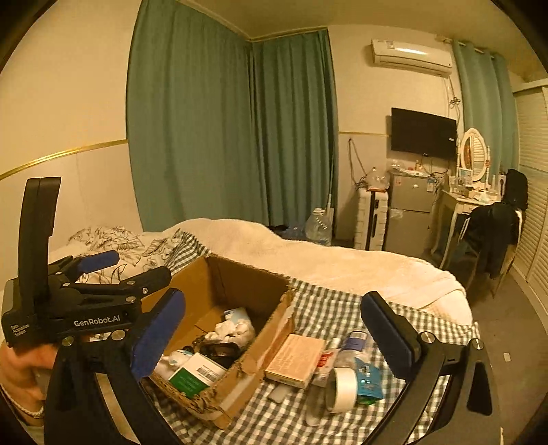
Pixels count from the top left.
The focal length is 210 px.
Prompt: I want to know how far the spot at (249,331) is from the camera.
Response: About 38.8 centimetres from the camera.

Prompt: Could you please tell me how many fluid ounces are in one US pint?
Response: There are 16 US fluid ounces in one US pint.

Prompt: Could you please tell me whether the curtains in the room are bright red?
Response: No, the curtains are green.

Prompt: Please compare the white tape roll seen at (341,385) and the flat tan box seen at (296,359) and say which is nearer to the camera.
Response: The nearer one is the white tape roll.

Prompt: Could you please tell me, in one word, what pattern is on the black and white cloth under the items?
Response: Checkered

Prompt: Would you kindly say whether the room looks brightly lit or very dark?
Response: The room looks brightly lit.

